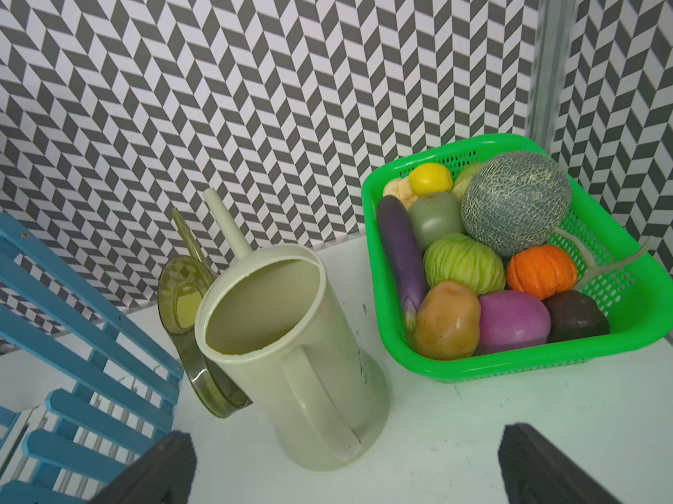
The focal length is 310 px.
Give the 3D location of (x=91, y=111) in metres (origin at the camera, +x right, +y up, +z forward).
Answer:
(-0.344, 0.184, 0.421)

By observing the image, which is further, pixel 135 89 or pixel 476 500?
pixel 135 89

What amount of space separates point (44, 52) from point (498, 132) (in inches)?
25.84

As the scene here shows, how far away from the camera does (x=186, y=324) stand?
0.363 meters

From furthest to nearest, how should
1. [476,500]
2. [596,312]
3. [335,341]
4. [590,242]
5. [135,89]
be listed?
[135,89] > [590,242] > [596,312] > [476,500] > [335,341]

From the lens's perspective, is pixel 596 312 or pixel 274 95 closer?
pixel 596 312

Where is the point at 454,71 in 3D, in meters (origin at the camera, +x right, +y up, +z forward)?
(0.170, 0.245, 0.470)

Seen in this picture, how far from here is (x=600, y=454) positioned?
11.89 inches

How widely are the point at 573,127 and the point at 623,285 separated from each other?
0.864 ft

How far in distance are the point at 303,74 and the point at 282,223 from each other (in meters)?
0.239

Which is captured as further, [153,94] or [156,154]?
[156,154]

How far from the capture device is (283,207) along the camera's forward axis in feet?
1.853

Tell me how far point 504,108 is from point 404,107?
0.163 m

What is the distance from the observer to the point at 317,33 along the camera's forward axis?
41.4 centimetres

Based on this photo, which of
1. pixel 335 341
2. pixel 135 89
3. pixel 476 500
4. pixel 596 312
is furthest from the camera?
pixel 135 89

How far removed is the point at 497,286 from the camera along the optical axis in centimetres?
37.1

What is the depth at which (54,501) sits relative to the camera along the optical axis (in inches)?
10.15

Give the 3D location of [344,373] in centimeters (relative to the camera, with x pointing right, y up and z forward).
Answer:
(0.7, -10.0, 27.7)

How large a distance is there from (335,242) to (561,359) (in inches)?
15.65

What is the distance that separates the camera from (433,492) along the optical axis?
0.307 m

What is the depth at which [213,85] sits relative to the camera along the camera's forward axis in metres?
0.432

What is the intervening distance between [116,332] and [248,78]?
36.3 cm

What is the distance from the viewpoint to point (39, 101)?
1.320 feet
